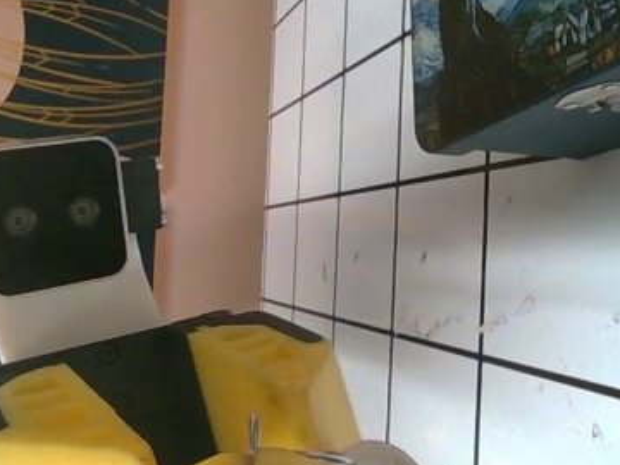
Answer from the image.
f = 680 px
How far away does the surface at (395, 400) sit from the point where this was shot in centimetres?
45.2

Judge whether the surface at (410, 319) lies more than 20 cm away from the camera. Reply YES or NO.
YES

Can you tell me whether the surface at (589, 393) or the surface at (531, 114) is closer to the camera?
surface at (531, 114)

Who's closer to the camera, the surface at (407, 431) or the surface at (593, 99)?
surface at (593, 99)

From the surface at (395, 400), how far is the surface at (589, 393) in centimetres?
17.3

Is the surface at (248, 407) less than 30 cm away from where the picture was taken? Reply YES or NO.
YES

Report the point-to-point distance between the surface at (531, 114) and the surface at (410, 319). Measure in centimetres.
22.6

